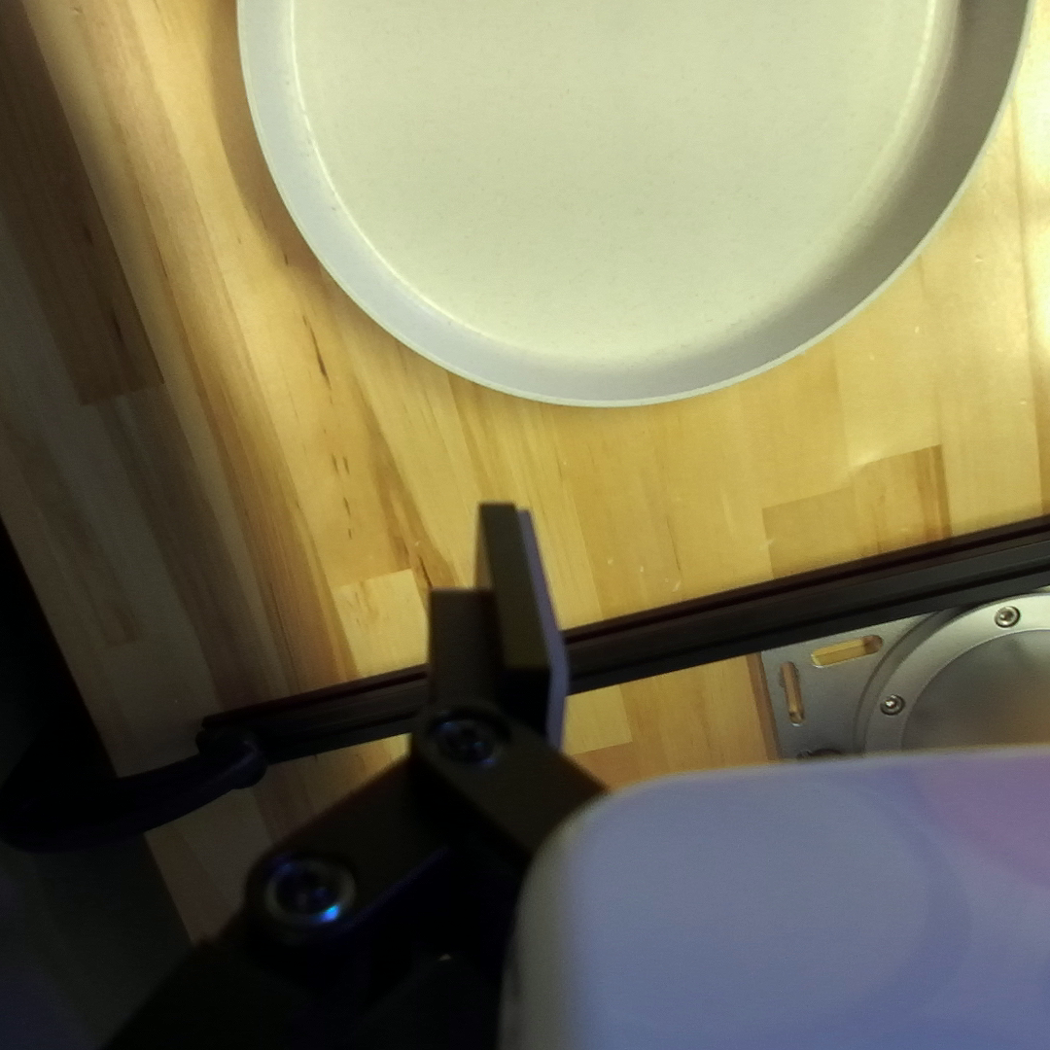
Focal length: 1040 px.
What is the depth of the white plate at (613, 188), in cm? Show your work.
Real size ≈ 22.5 cm
Edge pixels: (286, 202), (951, 202)
Size in the image = 951 − 286 = 665 px
Distance = focal length × real size ÷ size in the image = 1040 × 22.5 ÷ 665 = 35.2 cm
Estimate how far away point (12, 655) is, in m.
0.50
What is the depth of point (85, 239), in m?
0.38
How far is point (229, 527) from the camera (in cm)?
41.6
